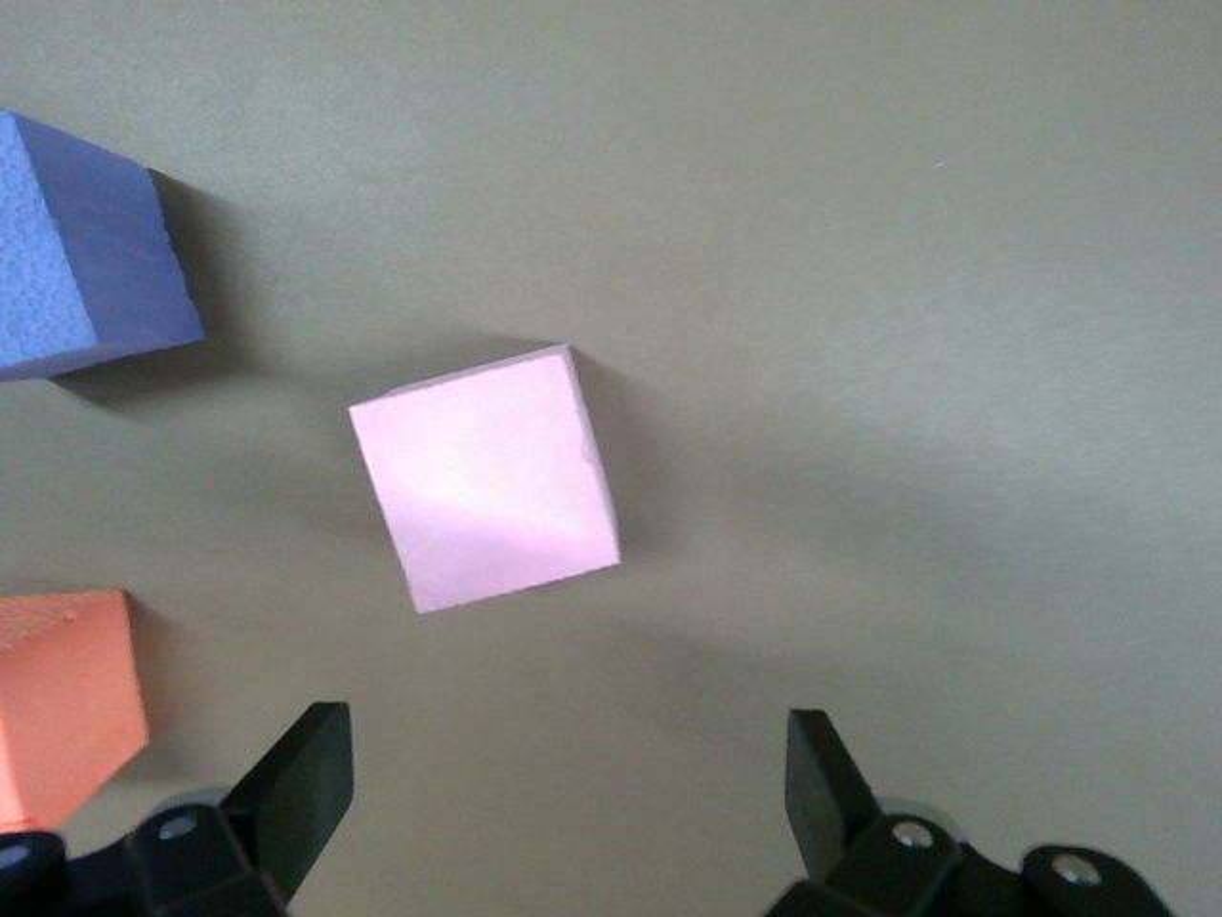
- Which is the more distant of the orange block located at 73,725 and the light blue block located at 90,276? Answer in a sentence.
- Of the orange block located at 73,725 and the light blue block located at 90,276, the one farther from the camera is the orange block.
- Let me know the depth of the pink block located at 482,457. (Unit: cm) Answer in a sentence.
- The distance from the camera to the pink block located at 482,457 is 20.5 cm.
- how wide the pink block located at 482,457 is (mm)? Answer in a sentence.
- The real width of the pink block located at 482,457 is roughly 61 mm.
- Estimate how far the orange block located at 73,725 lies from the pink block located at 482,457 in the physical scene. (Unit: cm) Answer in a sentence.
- The actual distance between the pink block located at 482,457 and the orange block located at 73,725 is close to 17.2 cm.
